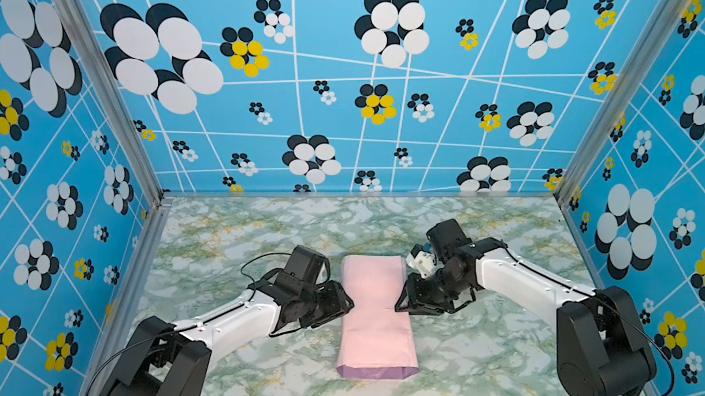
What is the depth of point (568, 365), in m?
0.525
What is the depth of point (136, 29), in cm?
90.4
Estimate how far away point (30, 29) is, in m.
0.771
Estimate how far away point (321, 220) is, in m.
1.175
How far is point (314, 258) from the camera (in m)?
0.740
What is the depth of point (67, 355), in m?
0.878
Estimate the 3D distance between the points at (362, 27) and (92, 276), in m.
0.816
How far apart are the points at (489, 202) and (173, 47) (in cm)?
90.4
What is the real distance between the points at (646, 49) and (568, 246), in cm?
47.5
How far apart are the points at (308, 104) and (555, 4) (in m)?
0.568
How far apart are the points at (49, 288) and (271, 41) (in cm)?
68.2
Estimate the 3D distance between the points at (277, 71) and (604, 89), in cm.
77.0
